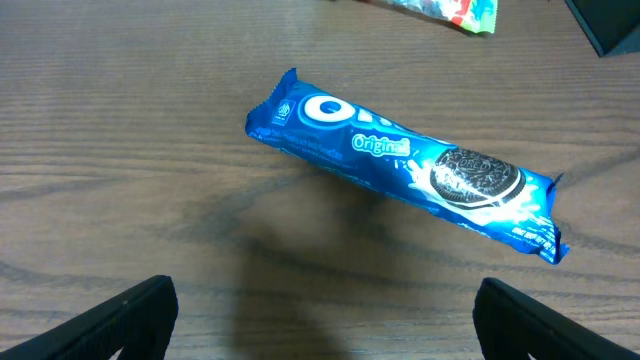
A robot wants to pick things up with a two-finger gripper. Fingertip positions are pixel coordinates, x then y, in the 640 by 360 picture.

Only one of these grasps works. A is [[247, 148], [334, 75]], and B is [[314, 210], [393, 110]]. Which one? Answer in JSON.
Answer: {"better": "B", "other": "off_balance"}

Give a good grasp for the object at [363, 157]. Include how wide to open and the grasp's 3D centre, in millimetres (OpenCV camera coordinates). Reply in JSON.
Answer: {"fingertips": [[383, 232], [443, 137]], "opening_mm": 76, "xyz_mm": [57, 1, 199]}

